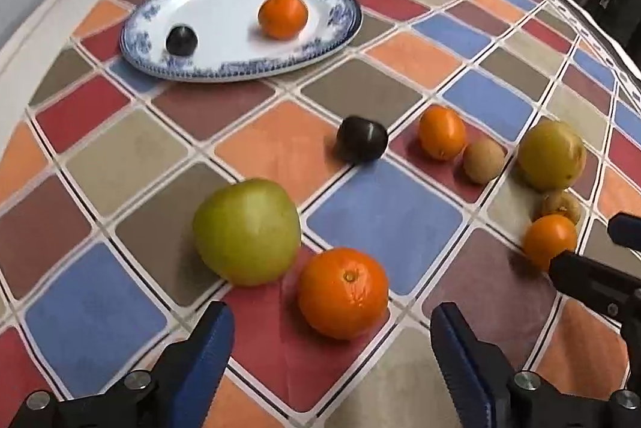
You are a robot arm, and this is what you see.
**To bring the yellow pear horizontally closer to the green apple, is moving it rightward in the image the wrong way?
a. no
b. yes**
b.

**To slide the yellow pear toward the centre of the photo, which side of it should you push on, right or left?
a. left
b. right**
b.

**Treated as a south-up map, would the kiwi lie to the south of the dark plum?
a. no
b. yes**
a.

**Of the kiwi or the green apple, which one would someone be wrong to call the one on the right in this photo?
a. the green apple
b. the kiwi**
a.

